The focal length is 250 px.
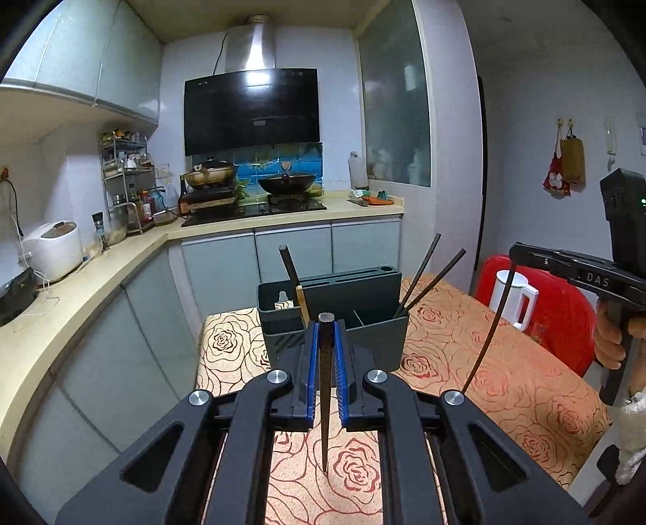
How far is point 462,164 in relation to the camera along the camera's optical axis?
0.908 meters

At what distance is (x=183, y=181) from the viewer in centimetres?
134.3

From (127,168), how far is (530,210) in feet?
9.370

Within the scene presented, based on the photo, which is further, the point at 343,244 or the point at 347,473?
the point at 343,244

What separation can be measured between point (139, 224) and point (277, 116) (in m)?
1.000

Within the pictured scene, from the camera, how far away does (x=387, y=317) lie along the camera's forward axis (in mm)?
384

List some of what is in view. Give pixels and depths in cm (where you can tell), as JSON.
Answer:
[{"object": "dark utensil holder", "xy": [363, 318]}, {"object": "tablecloth", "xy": [504, 383], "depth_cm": 30.6}]

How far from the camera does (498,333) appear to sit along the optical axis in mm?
426

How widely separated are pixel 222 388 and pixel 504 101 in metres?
2.709

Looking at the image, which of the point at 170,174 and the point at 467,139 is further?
the point at 170,174

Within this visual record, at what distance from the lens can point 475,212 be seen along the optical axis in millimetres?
1015

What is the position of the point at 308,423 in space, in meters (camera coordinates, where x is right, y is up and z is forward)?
(-0.004, -0.048, 0.065)

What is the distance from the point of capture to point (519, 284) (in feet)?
2.148

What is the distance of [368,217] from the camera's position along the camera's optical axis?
120.3 cm

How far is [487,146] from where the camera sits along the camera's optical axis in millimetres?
1795

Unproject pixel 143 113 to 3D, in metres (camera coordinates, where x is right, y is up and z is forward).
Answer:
(-1.043, 0.903, 0.955)

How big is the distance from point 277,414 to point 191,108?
1.655m

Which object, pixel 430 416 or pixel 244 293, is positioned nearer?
pixel 430 416
